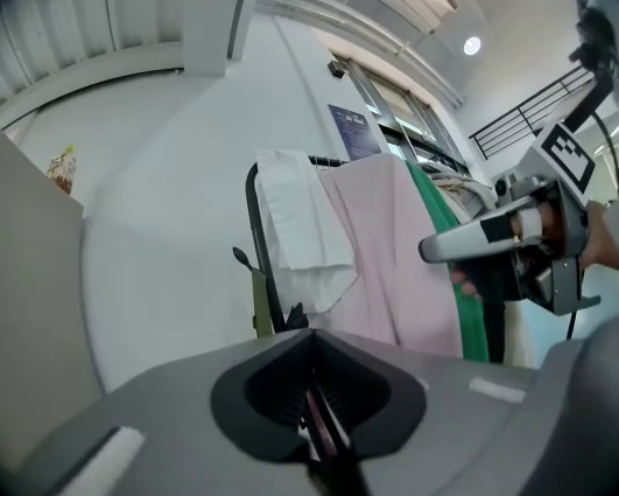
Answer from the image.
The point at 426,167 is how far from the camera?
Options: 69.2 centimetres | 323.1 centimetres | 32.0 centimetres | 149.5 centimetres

69.2 centimetres

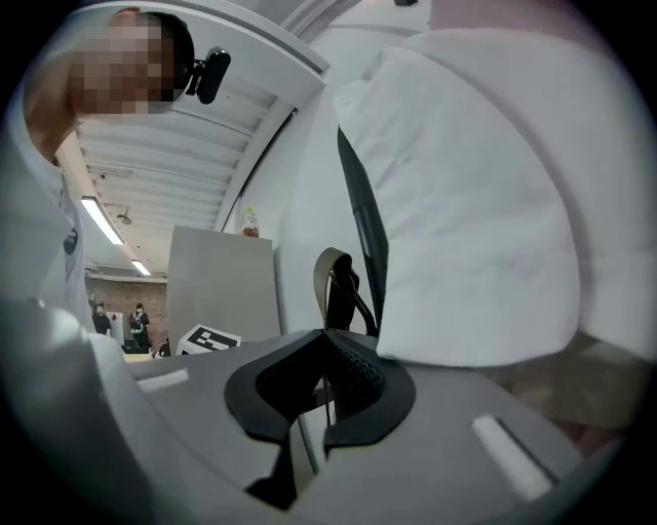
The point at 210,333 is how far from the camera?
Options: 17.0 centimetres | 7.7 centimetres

17.0 centimetres

